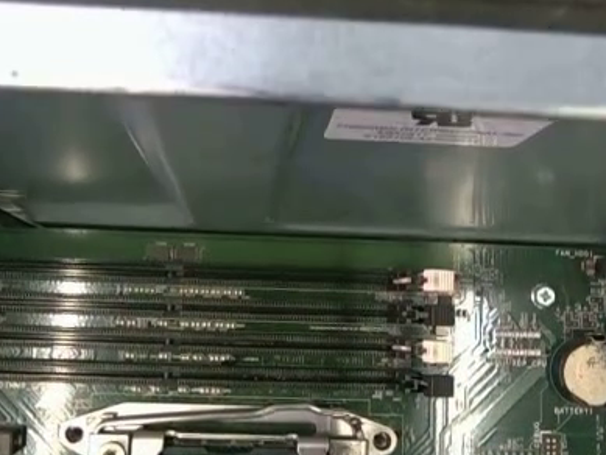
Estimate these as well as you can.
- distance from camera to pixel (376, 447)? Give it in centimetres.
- 19.0 centimeters
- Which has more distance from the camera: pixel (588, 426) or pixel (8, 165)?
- pixel (588, 426)
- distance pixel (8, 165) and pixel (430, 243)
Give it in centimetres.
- 12.2 centimeters
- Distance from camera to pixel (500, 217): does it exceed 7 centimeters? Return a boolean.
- true
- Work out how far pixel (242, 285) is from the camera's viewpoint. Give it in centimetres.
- 19.0 centimeters
